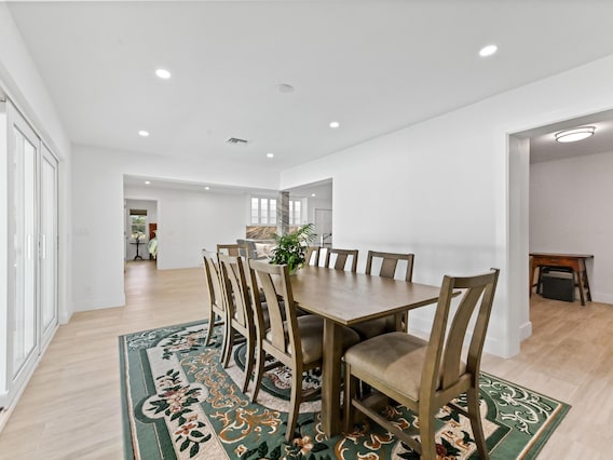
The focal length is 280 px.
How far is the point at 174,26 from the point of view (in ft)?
5.84

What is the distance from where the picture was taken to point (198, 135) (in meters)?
3.92

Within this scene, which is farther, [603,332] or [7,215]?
[603,332]

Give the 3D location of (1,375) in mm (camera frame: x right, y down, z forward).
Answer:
(-1987, 946, 1852)

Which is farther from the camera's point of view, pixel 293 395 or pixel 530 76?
pixel 530 76

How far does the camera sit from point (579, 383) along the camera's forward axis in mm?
2145

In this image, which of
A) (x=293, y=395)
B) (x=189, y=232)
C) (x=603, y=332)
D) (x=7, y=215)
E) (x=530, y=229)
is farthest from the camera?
(x=189, y=232)

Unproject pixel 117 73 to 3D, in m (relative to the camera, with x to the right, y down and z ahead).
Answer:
(-1.57, -1.29, 2.34)

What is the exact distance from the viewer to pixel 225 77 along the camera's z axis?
2391 millimetres

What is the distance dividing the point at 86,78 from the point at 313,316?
277 centimetres

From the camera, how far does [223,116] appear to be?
127 inches

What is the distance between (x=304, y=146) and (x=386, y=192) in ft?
4.95

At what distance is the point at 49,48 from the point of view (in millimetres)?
2002

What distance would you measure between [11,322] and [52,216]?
1.88 m

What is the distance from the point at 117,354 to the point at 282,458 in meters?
2.11

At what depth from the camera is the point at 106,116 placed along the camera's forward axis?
3232mm

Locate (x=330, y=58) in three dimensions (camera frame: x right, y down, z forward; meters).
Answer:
(0.18, -1.29, 2.11)

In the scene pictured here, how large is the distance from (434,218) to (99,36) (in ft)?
11.0

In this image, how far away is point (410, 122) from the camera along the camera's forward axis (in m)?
3.38

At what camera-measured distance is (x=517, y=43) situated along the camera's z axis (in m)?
1.93

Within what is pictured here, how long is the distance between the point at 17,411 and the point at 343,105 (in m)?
3.56

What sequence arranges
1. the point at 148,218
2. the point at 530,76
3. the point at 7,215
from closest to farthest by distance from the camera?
the point at 7,215 → the point at 530,76 → the point at 148,218

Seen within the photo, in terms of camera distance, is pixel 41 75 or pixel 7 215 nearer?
pixel 7 215
